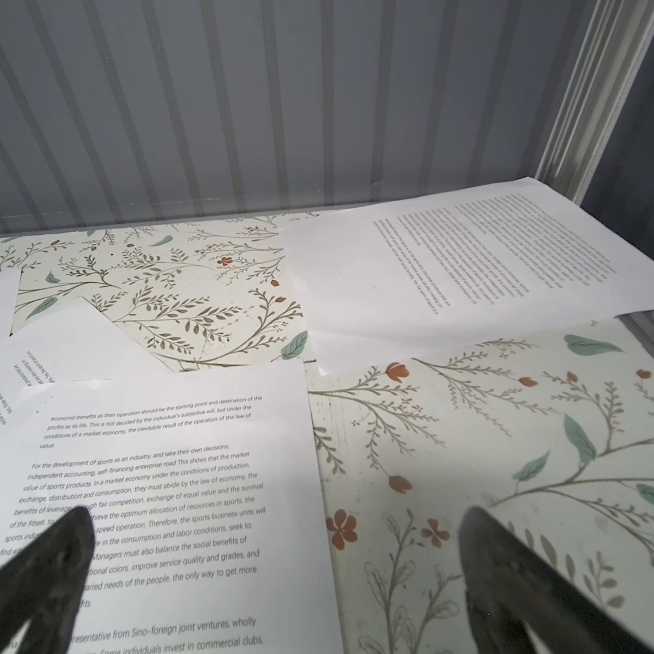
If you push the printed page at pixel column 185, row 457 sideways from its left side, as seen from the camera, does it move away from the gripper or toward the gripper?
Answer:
toward the gripper
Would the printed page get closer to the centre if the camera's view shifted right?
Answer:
no
